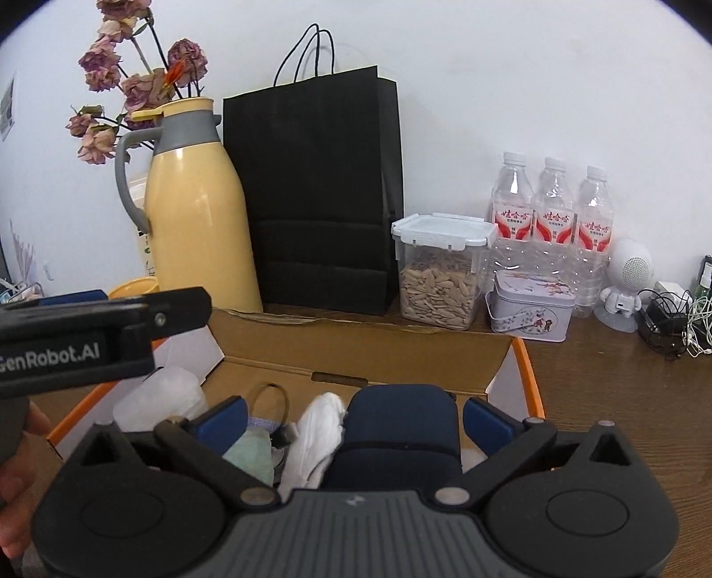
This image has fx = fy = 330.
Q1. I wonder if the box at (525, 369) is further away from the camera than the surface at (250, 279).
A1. No

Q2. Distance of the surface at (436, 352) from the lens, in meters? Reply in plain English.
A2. The depth of the surface at (436, 352) is 0.288 meters.

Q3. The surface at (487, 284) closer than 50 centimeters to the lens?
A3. Yes

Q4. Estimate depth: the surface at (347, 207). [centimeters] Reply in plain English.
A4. The z-distance from the camera to the surface at (347, 207) is 40.4 centimeters.

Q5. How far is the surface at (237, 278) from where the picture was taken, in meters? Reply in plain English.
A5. From the lens, the surface at (237, 278) is about 0.395 meters away.

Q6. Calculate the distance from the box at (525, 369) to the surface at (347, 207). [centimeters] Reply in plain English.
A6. A straight line from the box at (525, 369) to the surface at (347, 207) would be 29.1 centimeters long.

